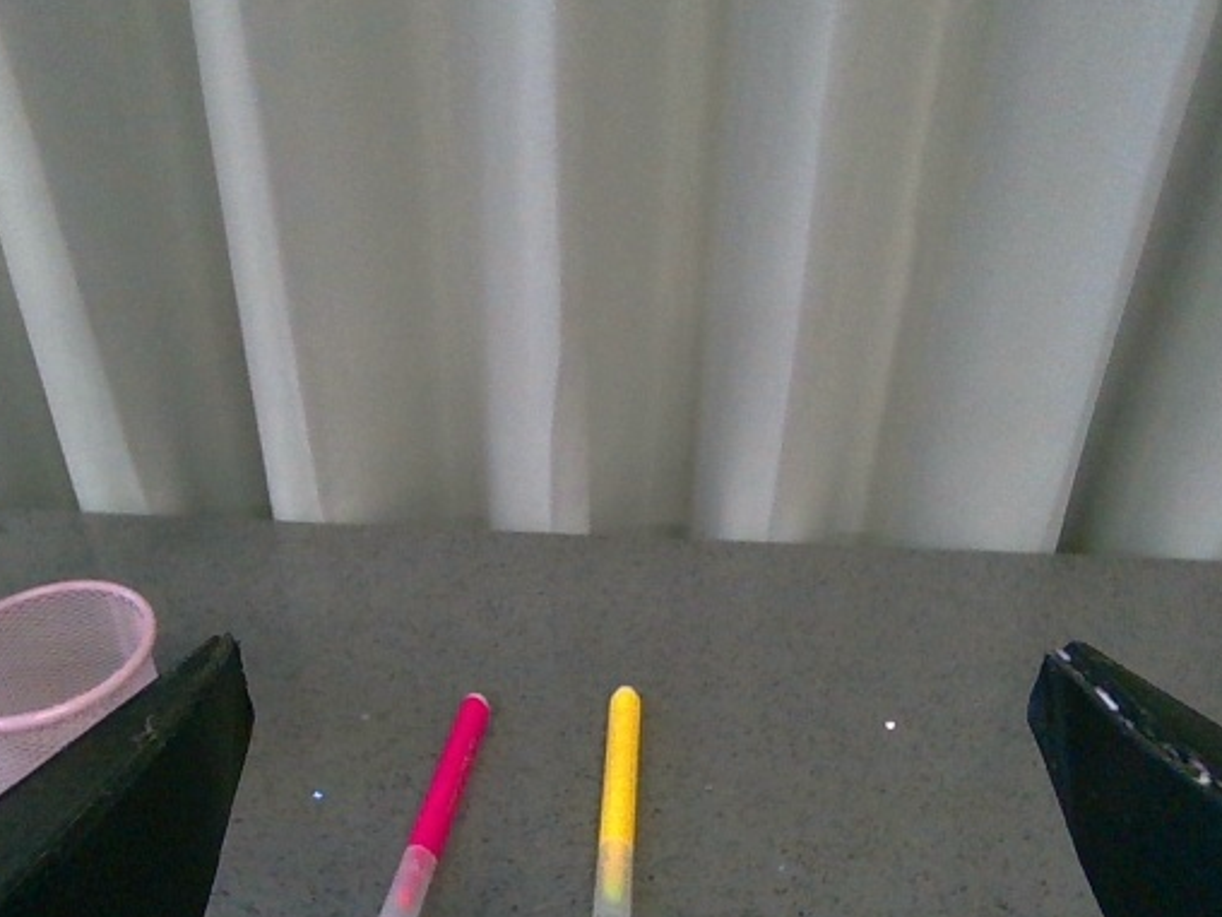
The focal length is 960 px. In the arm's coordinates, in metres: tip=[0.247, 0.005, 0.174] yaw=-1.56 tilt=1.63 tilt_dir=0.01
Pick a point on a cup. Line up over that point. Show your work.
Cup: at (39, 679)
Going straight down, the gripper lands: below the image
Offset right in the image ≈ -0.241 m
Offset up in the image ≈ 0.254 m
Image right, in the arm's axes = (cos(yaw), sin(yaw)) = (cos(-1.56), sin(-1.56)) = (0.011, -1.000)
Image up, in the arm's axes = (-sin(yaw), cos(yaw)) = (1.000, 0.011)
Move = offset right * image right + offset up * image up = -0.241 * (0.011, -1.000) + 0.254 * (1.000, 0.011) = (0.251, 0.244) m
New position = tip + move = (0.247, 0.005) + (0.251, 0.244) = (0.498, 0.249) m
Length of the move = sqrt(0.251^2 + 0.244^2) = 0.350 m
Lined up before the move (within 0.02 m)? 0.350 >= 0.02, so no
